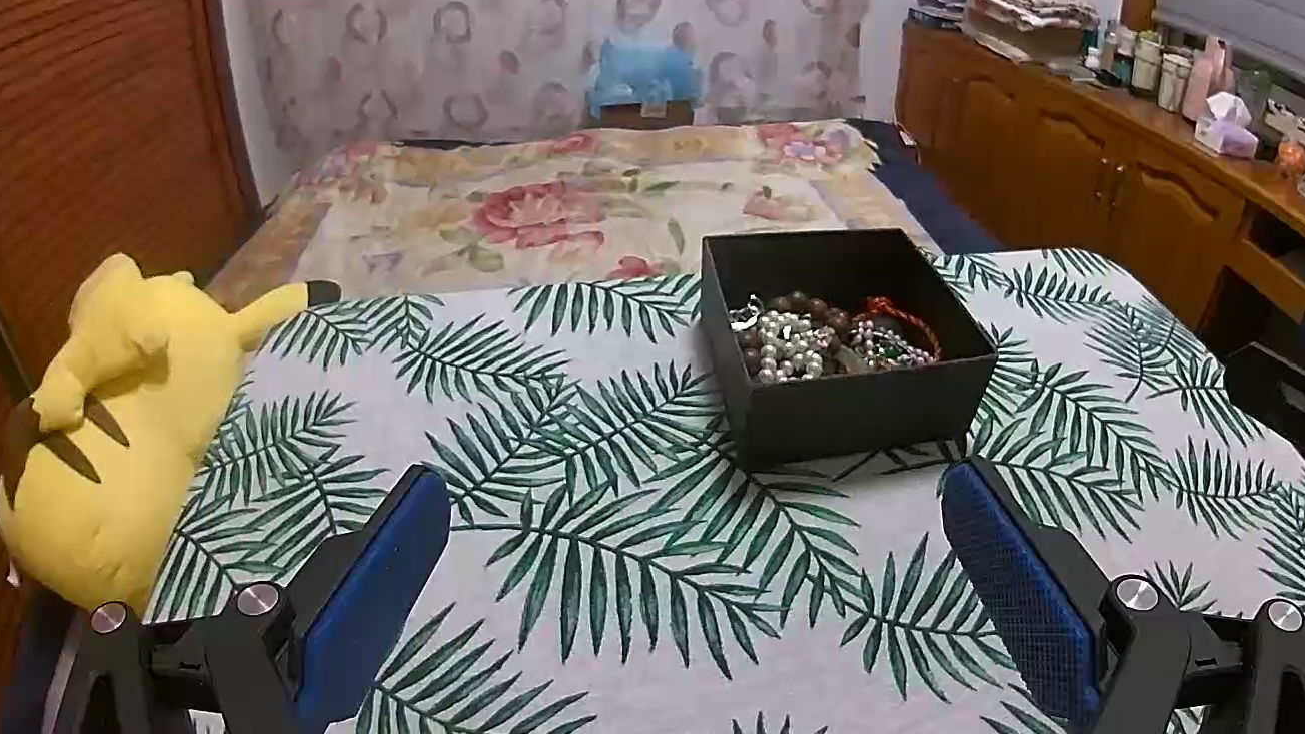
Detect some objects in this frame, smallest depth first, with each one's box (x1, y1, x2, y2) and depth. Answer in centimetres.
- black square box: [701, 229, 996, 469], 27.2 cm
- wooden cabinet: [1104, 140, 1244, 326], 107.4 cm
- bed: [210, 121, 937, 306], 109.9 cm
- wooden cabinet: [1010, 88, 1120, 252], 140.3 cm

